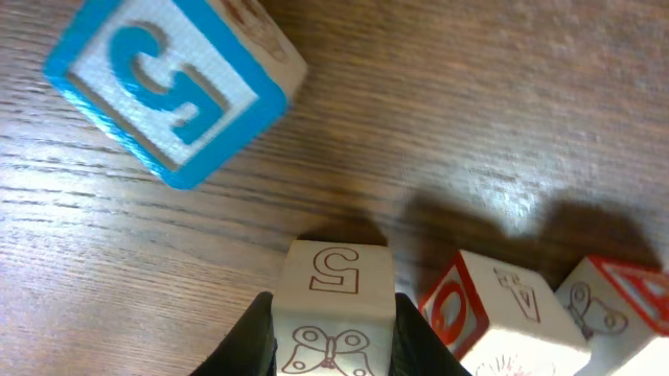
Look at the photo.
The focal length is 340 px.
(1) From the camera's viewpoint, on which side of the blue-faced block near <180, 71> is the pale block near <332, 303> not located: left or right? Format: JSON
Solution: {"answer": "left"}
(2) Approaching the pale block near <332, 303> to sweep it over to the blue-faced block near <180, 71>: come at it from the right or left, in camera terms? Format: JSON
Solution: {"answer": "right"}
(3) After a quarter turn clockwise of the image, which of the pale block near <332, 303> or the blue-faced block near <180, 71> lies closer to the right edge? Format: JSON
Solution: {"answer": "the blue-faced block"}
